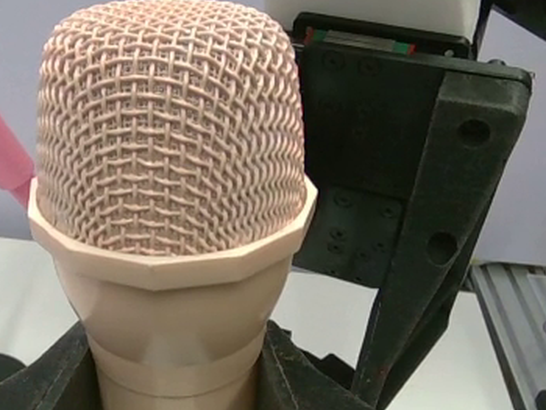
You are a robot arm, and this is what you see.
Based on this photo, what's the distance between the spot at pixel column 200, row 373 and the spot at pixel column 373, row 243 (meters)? Around 0.122 meters.
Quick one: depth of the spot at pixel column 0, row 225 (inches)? Around 29.4 inches.
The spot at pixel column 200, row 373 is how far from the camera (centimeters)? Around 10.6 centimeters.
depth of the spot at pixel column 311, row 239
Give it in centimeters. Around 22.5 centimeters.
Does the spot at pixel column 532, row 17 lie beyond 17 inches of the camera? No.
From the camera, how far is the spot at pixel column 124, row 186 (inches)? Around 3.4 inches.
